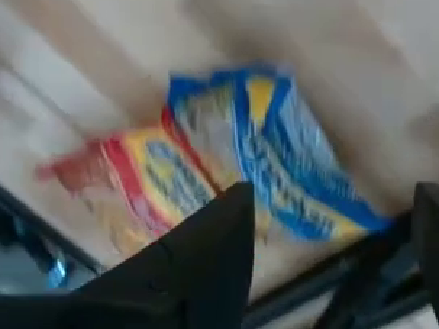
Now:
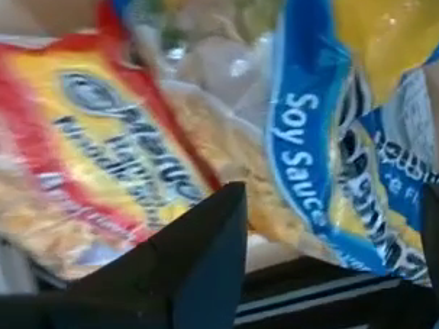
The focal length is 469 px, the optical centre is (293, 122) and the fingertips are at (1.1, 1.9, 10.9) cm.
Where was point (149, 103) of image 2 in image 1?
[187, 154]
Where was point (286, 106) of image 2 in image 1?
[241, 142]
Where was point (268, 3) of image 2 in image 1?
[228, 96]
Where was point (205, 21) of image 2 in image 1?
[205, 107]
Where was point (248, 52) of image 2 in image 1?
[223, 119]
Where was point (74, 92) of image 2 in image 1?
[153, 153]
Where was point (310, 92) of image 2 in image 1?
[248, 132]
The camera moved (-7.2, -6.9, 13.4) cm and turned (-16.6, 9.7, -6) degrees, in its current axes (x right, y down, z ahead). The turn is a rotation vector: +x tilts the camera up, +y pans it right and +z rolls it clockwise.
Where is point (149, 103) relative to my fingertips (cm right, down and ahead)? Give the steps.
Same point in image 1: (187, 154)
Lens distortion: small
With the camera's turn undone = (187, 154) rotated by (16.6, -9.7, 6) degrees = (99, -3)
Shift in y = -3 - 103 = -106 px
Pixels from centre = -3 - 122 = -125 px
Depth = (focal length * move down - pixels from centre * move ahead) / shift = (469 * (-6.9) - (-125) * 13.4) / (-106) = (-3236.1 - (-1675)) / (-106) = -1561.1 / (-106) = 14.7 cm
Right of the camera = (x - centre x) * depth / focal length = (149 - 293) * 14.7 / 469 = -4.5 cm
Down from the camera = (y - centre y) * depth / focal length = (103 - 122) * 14.7 / 469 = -0.6 cm
Offset = (right, down, depth) - fingertips = (-4.5, -0.6, 14.7) - (1.1, 1.9, 10.9) = (-5.6, -2.5, 3.8) cm
Between the fingers? no
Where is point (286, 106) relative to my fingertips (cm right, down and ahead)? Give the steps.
Same point in image 1: (241, 142)
Lens distortion: small
With the camera's turn undone = (241, 142) rotated by (16.6, -9.7, 6) degrees = (160, -9)
Shift in x = 160 - 286 = -126 px
Pixels from centre = 160 - 293 = -133 px
Depth = (focal length * move right - pixels from centre * move ahead) / shift = (469 * (-7.2) - (-133) * 13.4) / (-126) = (-3376.8 - (-1782.2)) / (-126) = -1594.6 / (-126) = 12.7 cm
Right of the camera = (x - centre x) * depth / focal length = (286 - 293) * 12.7 / 469 = -0.2 cm
Down from the camera = (y - centre y) * depth / focal length = (106 - 122) * 12.7 / 469 = -0.4 cm
Offset = (right, down, depth) - fingertips = (-0.2, -0.4, 12.7) - (1.1, 1.9, 10.9) = (-1.3, -2.3, 1.8) cm
Between the fingers? no
